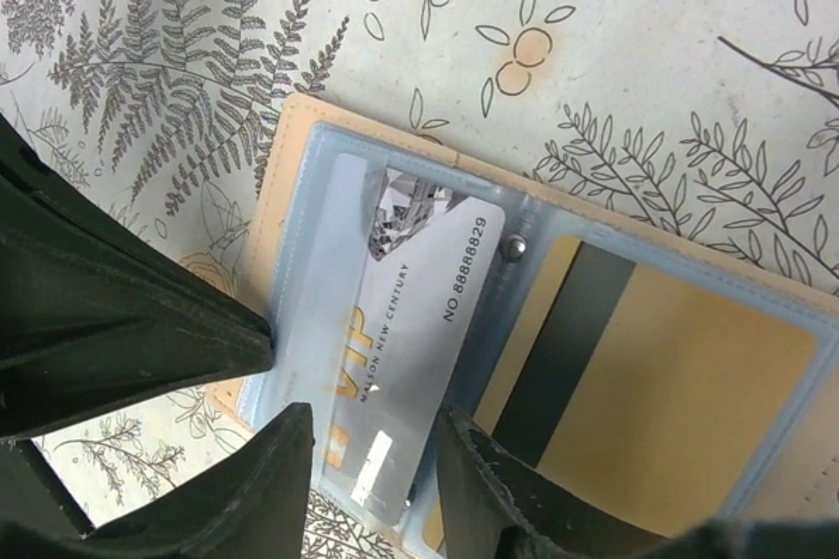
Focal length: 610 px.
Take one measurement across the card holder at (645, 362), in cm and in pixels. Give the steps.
Actual span ≈ 16.1 cm
Edges: (243, 282), (813, 502)
Apparent span = √((813 - 243)² + (502 - 282)²) = 611 px
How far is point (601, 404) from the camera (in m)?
0.136
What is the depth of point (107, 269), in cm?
15.3
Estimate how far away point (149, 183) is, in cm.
22.6
